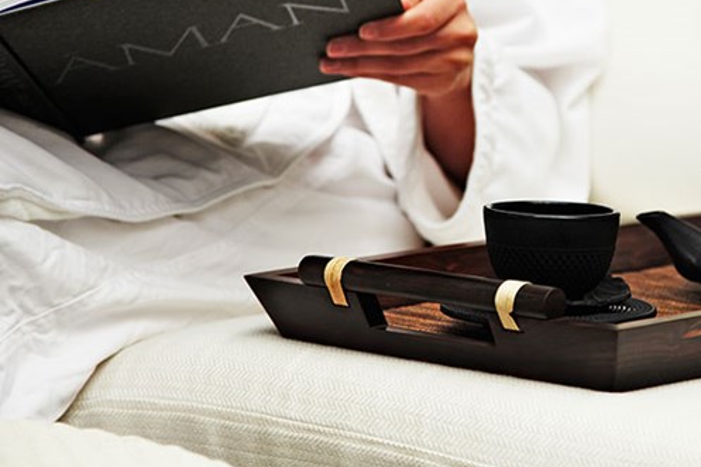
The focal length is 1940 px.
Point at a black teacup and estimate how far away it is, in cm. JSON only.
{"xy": [552, 243], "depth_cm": 110.1}
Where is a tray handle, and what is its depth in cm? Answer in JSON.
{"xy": [432, 287], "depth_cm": 111.2}
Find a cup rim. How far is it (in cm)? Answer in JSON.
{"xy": [550, 209], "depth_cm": 114.9}
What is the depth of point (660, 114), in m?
1.51
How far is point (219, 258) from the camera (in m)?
1.38
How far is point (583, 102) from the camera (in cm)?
156.1
